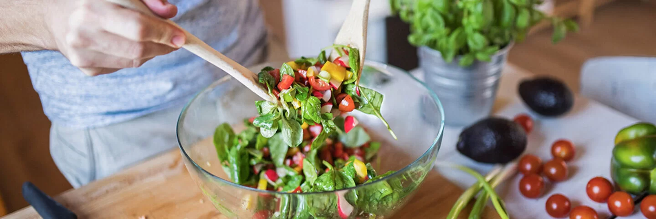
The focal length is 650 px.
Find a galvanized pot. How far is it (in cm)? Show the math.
Pixel: (463, 84)
Edge pixels: (419, 65), (496, 96)
Apparent size = √((496 - 419)² + (96 - 65)²) = 83 px
Actual size ≈ 10.5 cm
Distance = focal length × actual size / apparent size = 650 × 10.5 / 83 = 82.2 cm
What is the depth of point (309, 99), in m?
0.630
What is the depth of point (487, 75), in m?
0.814
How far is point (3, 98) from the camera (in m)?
0.984
